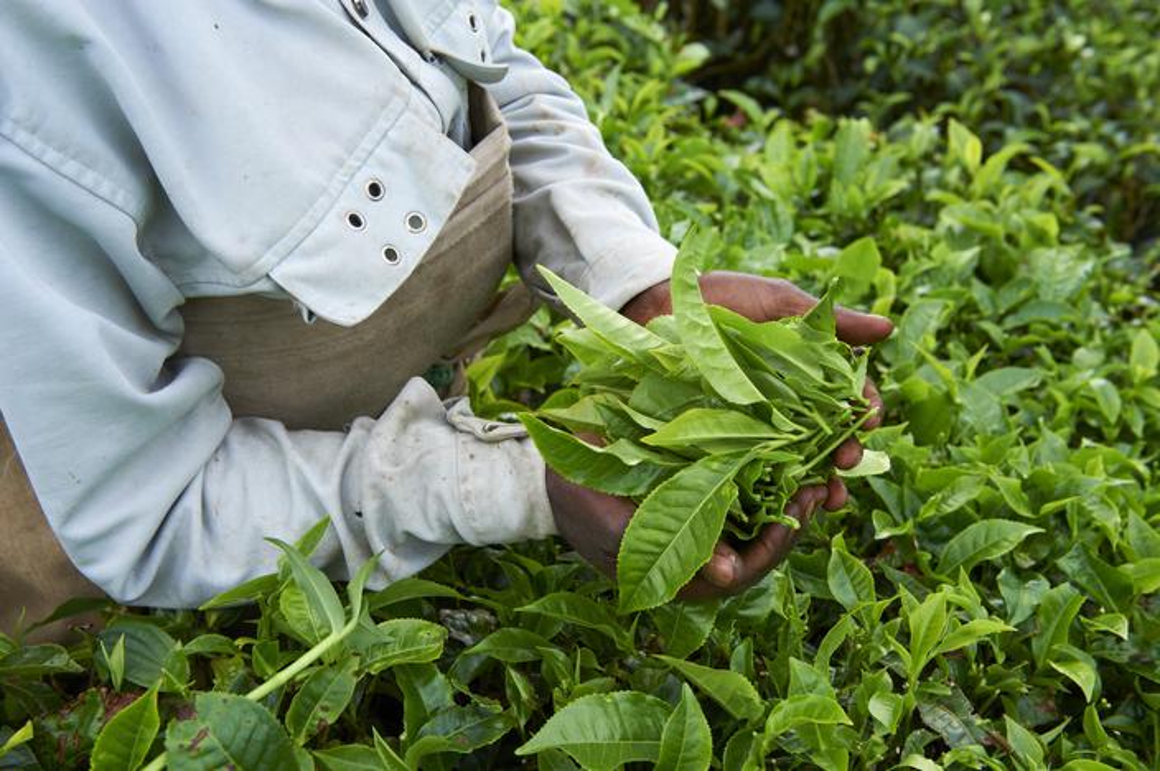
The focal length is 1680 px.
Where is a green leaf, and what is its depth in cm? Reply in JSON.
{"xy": [706, 327], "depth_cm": 84.3}
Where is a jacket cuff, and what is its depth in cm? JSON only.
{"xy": [630, 267], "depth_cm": 100.6}
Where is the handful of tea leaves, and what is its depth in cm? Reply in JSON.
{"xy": [699, 420], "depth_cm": 83.3}
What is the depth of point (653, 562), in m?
0.824
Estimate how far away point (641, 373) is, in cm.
89.9
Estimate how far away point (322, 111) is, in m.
0.855
